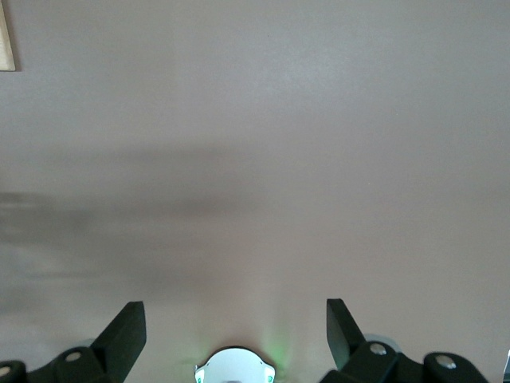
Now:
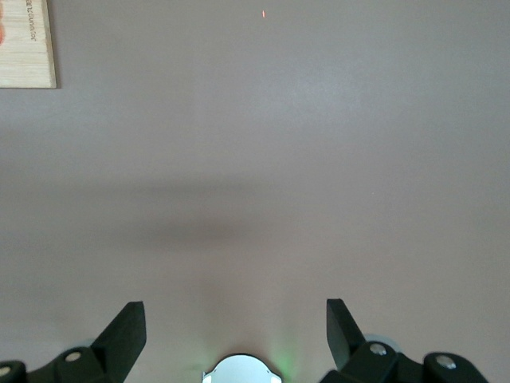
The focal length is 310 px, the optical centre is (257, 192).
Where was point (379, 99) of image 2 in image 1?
[378, 84]
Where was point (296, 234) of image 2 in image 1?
[289, 227]
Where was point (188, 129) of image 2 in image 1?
[171, 118]
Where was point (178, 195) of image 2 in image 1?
[163, 189]
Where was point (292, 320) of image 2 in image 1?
[284, 312]
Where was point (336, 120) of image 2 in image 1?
[332, 107]
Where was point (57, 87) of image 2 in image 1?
[17, 69]
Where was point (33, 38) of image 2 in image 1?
out of view
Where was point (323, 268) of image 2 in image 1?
[316, 260]
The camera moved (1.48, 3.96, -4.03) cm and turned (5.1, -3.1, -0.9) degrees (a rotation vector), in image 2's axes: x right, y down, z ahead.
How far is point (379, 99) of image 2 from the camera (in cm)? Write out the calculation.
In image 1: (378, 84)
Lens distortion: small
With the camera's turn undone = (378, 84) rotated by (-5.1, 3.1, 0.9) degrees = (396, 114)
Parallax in x = 396 - 379 = 17 px
Pixels from centre = 396 - 257 = 139 px
Depth = (focal length * move right - pixels from centre * move ahead) / parallax = (310 * 1.48 - 139 * (-4.03)) / 17 = (458.8 - (-560.17)) / 17 = 1018.97 / 17 = 59.9 cm
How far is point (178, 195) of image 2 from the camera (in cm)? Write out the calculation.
In image 1: (163, 189)
Lens distortion: small
With the camera's turn undone = (163, 189) rotated by (-5.1, 3.1, 0.9) degrees = (181, 215)
Parallax in y = 215 - 195 = 20 px
Pixels from centre = 215 - 192 = 23 px
Depth = (focal length * move down - pixels from centre * move ahead) / parallax = (310 * 3.96 - 23 * (-4.03)) / 20 = (1227.6 - (-92.69)) / 20 = 1320.29 / 20 = 66.0 cm
